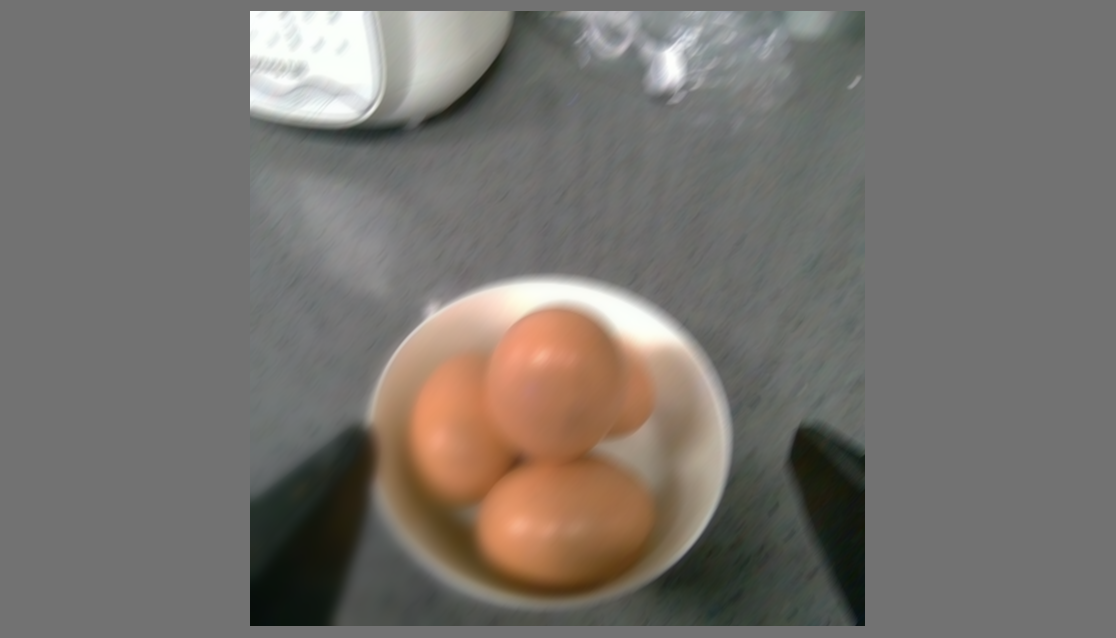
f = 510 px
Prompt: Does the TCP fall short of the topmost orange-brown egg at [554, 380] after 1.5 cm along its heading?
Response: yep

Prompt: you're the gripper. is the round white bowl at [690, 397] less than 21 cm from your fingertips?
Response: yep

